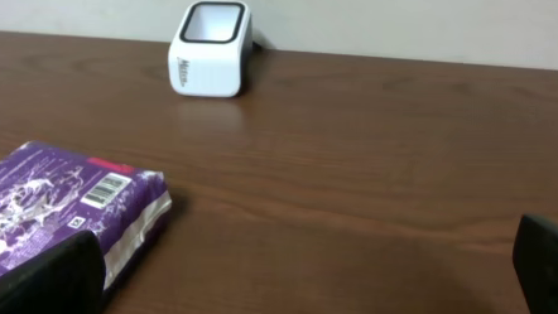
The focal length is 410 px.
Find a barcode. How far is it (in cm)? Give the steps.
Position in the image: (101, 194)
Opposite edges: (90, 205), (120, 175)
Size in pixels = sqrt((120 - 90)^2 + (205 - 175)^2) = 42 px
Actual size: about 2.7 cm
Distance = focal length * actual size / size in pixels = 410 * 2.7 / 42 = 26.4 cm
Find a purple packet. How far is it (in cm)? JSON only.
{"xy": [51, 193], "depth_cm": 26.6}
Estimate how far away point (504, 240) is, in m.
0.31
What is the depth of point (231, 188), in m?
0.36
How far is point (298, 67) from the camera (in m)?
0.57
